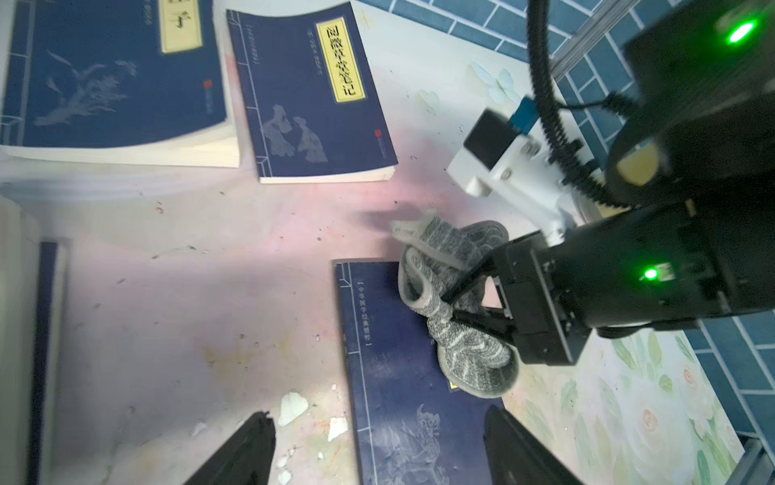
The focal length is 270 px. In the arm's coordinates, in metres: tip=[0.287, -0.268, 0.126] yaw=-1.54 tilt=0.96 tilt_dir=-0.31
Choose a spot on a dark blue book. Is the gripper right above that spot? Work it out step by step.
Dark blue book: at (418, 420)
Where the gripper would land: (310, 399)
Error right in the picture ≈ 0.083 m
Error up in the picture ≈ -0.015 m
Picture right, in the arm's axes = (cos(yaw), sin(yaw)) = (cos(-1.54), sin(-1.54)) = (0.031, -1.000)
Picture up, in the arm's axes = (-sin(yaw), cos(yaw)) = (1.000, 0.031)
Move = error right × picture right + error up × picture up = 0.083 × (0.031, -1.000) + (-0.015) × (1.000, 0.031) = (-0.012, -0.083) m
Goal = tip + move = (0.287, -0.268) + (-0.012, -0.083) = (0.275, -0.351) m
Distance to move = √((-0.012)² + (-0.083)²) = 0.084 m
Lined up (within 0.02 m)? 0.084 ≥ 0.02, so no
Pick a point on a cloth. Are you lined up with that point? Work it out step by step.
Cloth: at (442, 251)
Where the gripper would land: (310, 399)
Error right in the picture ≈ 0.080 m
Error up in the picture ≈ 0.097 m
Picture right, in the arm's axes = (cos(yaw), sin(yaw)) = (cos(-1.54), sin(-1.54)) = (0.031, -1.000)
Picture up, in the arm's axes = (-sin(yaw), cos(yaw)) = (1.000, 0.031)
Move = error right × picture right + error up × picture up = 0.080 × (0.031, -1.000) + 0.097 × (1.000, 0.031) = (0.099, -0.077) m
Goal = tip + move = (0.287, -0.268) + (0.099, -0.077) = (0.386, -0.345) m
Distance to move = √(0.099² + (-0.077)²) = 0.125 m
Lined up (within 0.02 m)? 0.125 ≥ 0.02, so no
